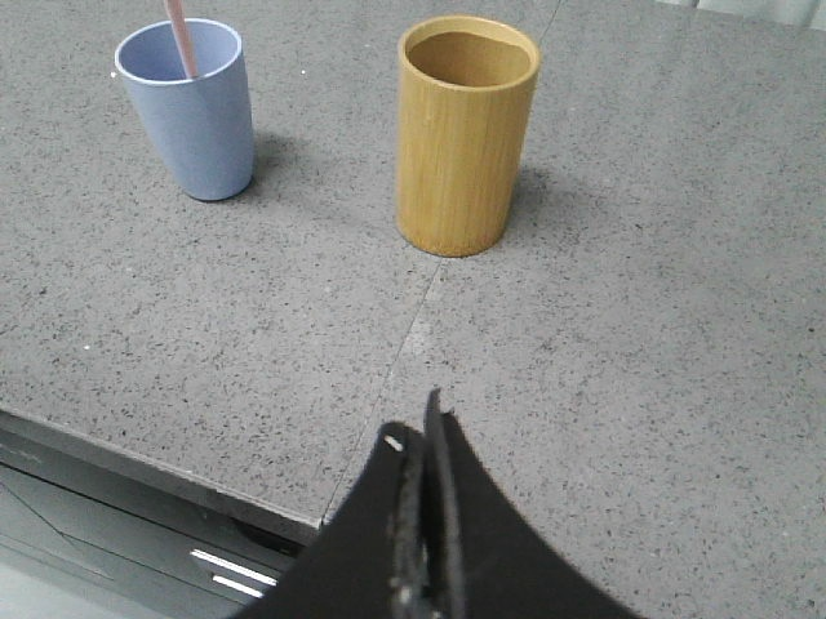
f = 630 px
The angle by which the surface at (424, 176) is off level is 89°.
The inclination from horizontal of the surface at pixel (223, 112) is 84°.
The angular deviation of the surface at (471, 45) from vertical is 8°.
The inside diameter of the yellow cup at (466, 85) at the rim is 7.7 cm.
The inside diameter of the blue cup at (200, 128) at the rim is 7.4 cm.
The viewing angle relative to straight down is 39°.
